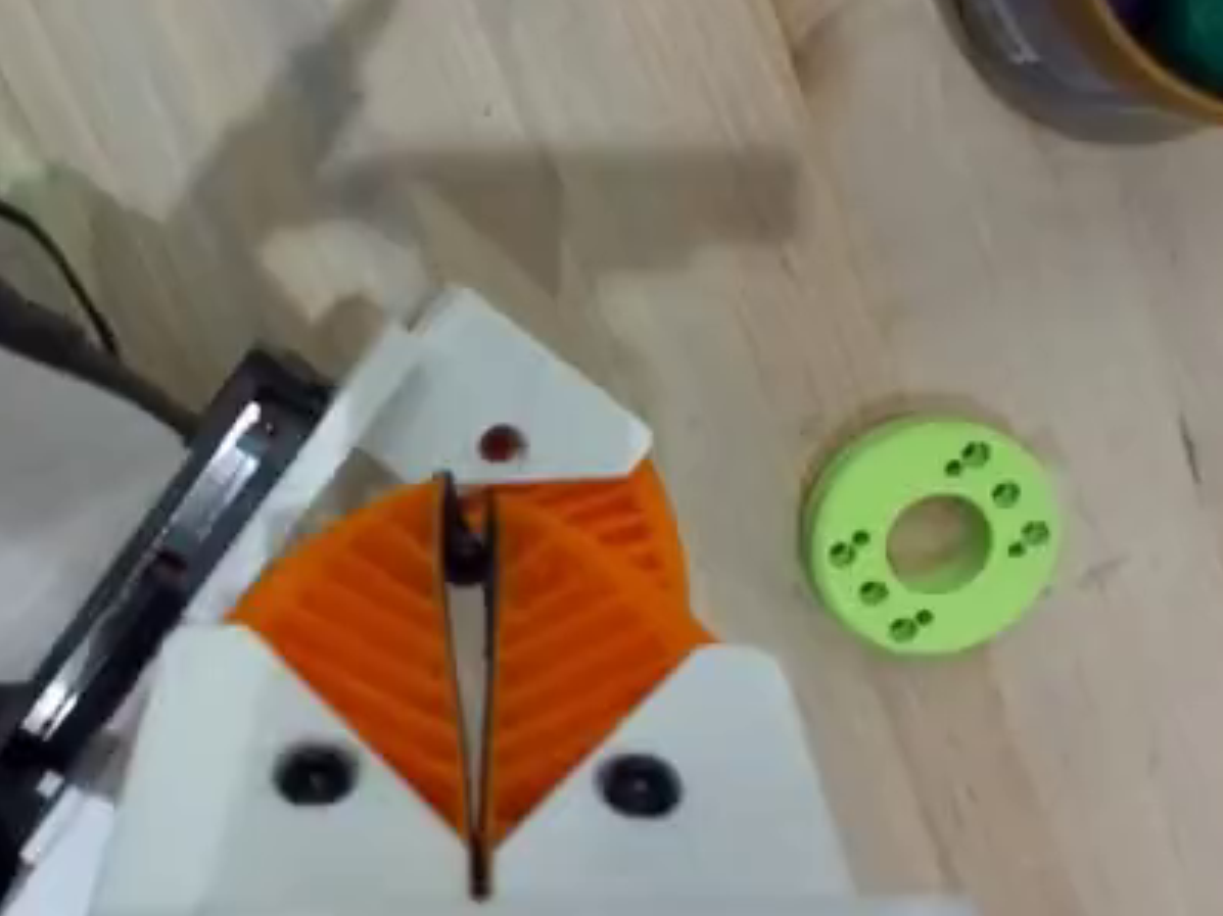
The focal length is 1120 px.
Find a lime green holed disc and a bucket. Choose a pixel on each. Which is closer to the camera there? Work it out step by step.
Lime green holed disc: at (933, 614), depth ≈ 40.8 cm
Bucket: at (1055, 50), depth ≈ 31.7 cm
Compare the depths: 31.7 < 40.8
Closer to the camera: bucket
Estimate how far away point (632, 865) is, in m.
0.107
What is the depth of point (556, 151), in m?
0.387
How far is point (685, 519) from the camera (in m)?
0.419
